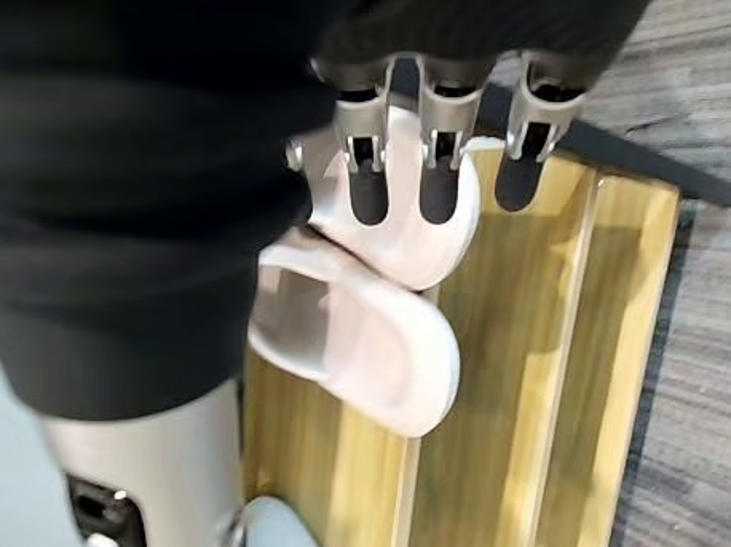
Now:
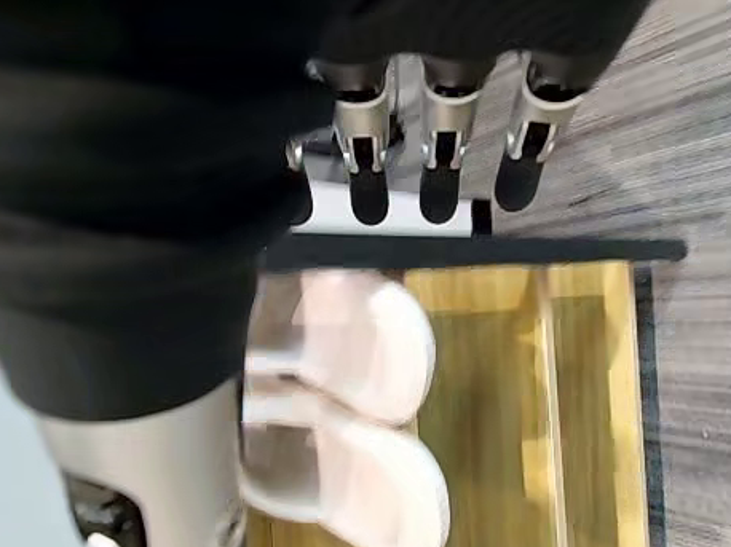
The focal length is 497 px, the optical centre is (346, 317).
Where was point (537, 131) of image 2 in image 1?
on the gripper
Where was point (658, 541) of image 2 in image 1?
[628, 484]
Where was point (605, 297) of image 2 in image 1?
[643, 232]
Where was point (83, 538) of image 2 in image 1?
on the gripper
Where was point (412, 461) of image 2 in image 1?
[429, 327]
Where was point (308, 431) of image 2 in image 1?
[324, 290]
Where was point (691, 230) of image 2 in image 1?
out of view
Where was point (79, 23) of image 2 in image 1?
on the gripper
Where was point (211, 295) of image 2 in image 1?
on the gripper
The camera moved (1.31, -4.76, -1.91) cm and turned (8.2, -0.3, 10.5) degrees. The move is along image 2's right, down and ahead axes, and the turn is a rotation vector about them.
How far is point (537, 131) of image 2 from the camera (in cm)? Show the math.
In image 1: it moves with the camera, so can't triangulate
Depth ≈ 13.8 cm
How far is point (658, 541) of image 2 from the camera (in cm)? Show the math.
In image 1: (628, 484)
Lens distortion: small
Without the rotation = (628, 484) rotated by (-8.2, 0.3, -10.5) degrees = (681, 509)
Shift in y = 509 − 541 = -32 px
Pixels from centre = 509 − 317 = 192 px
Depth = (focal length × move down − pixels from centre × move ahead) / shift = (497 × (-4.76) − 192 × (-1.91)) / (-32) = (-2365.72 − (-366.72)) / (-32) = -1999 / (-32) = 62.5 cm
